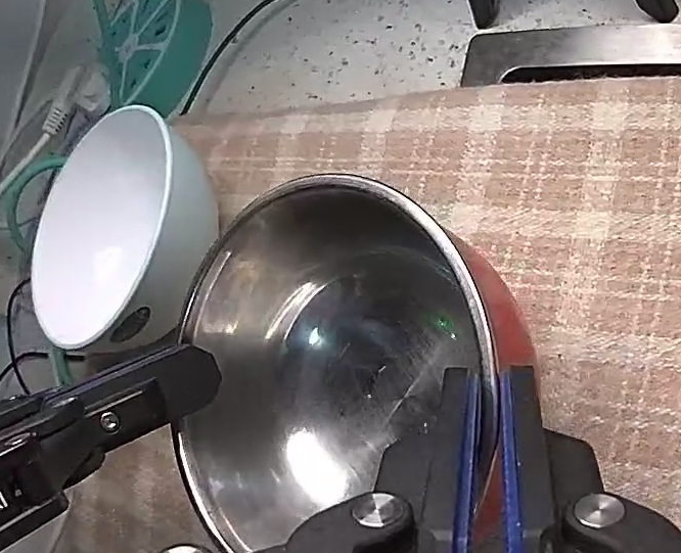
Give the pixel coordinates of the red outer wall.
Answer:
(500,310)

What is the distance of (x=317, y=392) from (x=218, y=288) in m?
0.04

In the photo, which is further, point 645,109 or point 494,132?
point 494,132

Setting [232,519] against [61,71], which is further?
[61,71]

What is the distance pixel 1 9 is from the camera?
1.468ft

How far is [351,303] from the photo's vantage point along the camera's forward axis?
18.7 cm

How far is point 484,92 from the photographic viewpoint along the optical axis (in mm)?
231

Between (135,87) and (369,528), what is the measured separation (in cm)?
37.9

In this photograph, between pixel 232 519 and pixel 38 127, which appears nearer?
pixel 232 519

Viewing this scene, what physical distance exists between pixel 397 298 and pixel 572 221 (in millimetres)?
67

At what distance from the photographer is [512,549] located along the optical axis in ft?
0.25

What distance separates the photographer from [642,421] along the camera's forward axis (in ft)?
0.55

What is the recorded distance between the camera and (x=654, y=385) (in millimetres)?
168

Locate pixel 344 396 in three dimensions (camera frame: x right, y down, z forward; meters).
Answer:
(0.000, 0.035, 0.184)

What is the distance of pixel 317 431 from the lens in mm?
186

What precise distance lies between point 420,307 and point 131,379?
0.277ft

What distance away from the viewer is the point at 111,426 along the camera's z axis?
159 millimetres

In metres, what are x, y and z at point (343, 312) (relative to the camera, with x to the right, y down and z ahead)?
(0.001, 0.011, 0.188)
